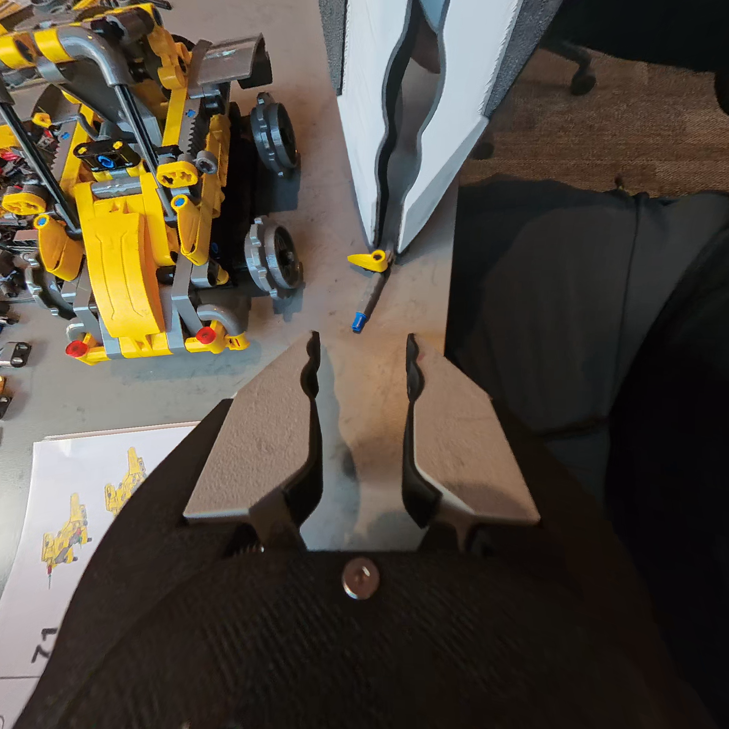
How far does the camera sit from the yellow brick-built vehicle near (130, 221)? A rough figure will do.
About 13 cm.

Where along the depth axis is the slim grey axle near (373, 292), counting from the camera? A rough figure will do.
About 16 cm.

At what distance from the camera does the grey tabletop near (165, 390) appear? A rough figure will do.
About 17 cm.

